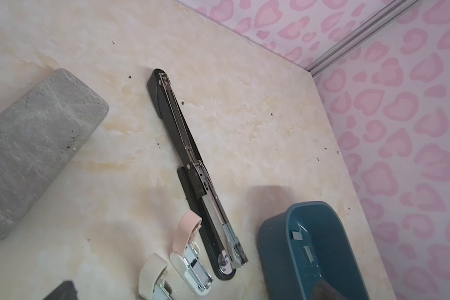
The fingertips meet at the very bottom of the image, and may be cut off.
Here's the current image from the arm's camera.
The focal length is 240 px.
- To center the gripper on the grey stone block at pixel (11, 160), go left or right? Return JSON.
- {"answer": "left"}
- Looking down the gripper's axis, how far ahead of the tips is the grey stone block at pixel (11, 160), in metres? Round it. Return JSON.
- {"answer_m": 0.12}
